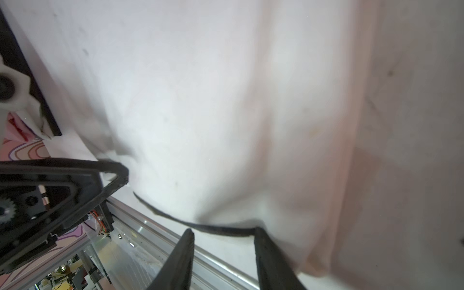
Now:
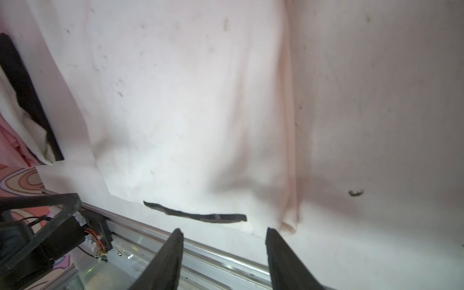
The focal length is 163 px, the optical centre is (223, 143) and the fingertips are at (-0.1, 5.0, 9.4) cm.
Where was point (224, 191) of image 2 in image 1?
[228, 203]
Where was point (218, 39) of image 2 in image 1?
out of view
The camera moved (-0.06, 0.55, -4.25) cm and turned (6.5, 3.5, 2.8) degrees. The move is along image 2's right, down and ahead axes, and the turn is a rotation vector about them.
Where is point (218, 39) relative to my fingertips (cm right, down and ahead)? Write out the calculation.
Same point in image 1: out of view, so can't triangulate
Depth by eye ≈ 7.8 cm
Right of the camera ≈ -0.2 cm
Down from the camera ≈ -4.7 cm
Offset = (right, down, depth) − fingertips = (-0.2, -4.7, 7.8) − (-0.1, 5.0, 9.4) = (-0.1, -9.7, -1.6) cm
Is that point where the fingertips would close? no
